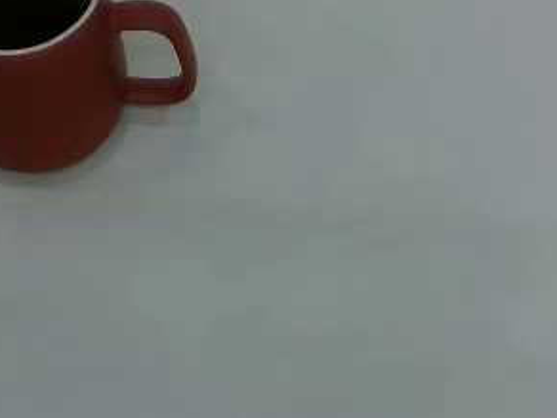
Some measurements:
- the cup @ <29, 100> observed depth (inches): 20.2
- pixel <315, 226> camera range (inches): 22.3
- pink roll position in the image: not in the image
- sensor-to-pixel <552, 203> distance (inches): 22.9
